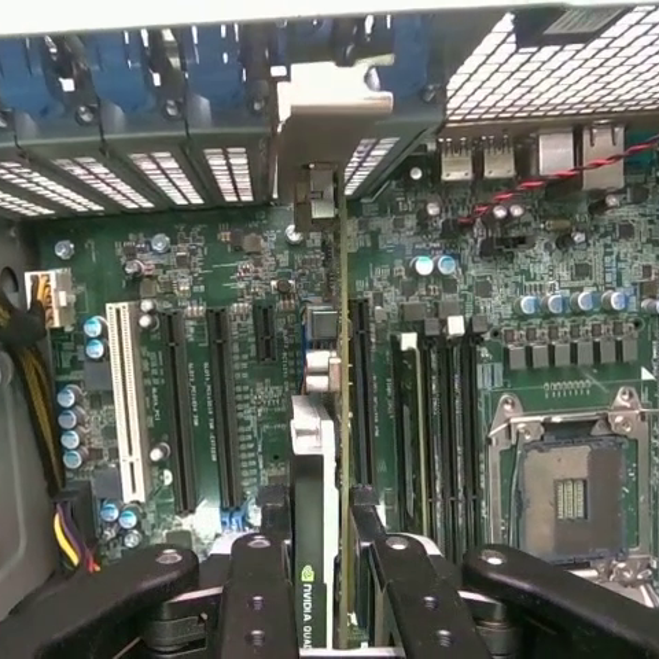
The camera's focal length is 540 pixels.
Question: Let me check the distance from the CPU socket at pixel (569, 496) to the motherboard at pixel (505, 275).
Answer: roughly 10.7 centimeters

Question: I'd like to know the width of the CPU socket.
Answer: roughly 7.6 centimeters

